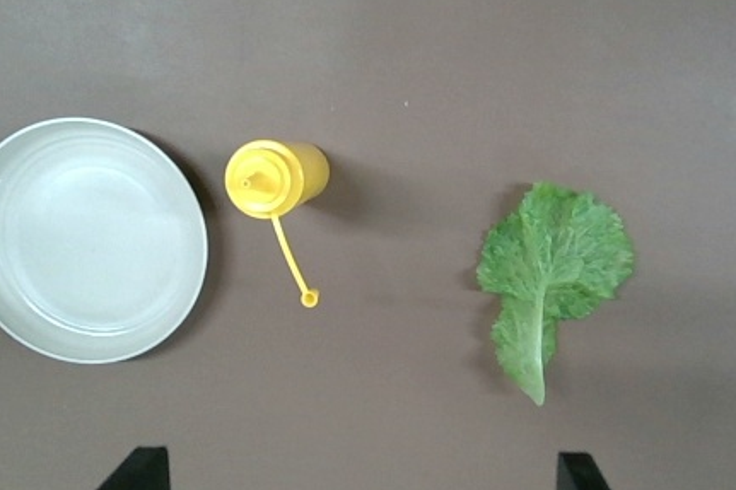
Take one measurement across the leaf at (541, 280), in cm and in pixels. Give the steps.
Physical span: about 14.3 cm
Endpoints: (496, 347), (596, 200)
Span in pixels = sqrt((596 - 496)^2 + (347 - 200)^2) = 178 px
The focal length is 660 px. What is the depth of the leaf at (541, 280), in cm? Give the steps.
Distance = focal length * physical span / span in pixels = 660 * 14.3 / 178 = 53.0 cm
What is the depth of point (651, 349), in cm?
55.6
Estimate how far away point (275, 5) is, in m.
0.522
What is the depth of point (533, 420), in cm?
56.5
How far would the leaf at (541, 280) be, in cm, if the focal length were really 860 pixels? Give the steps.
Distance = focal length * physical span / span in pixels = 860 * 14.3 / 178 = 69.1 cm
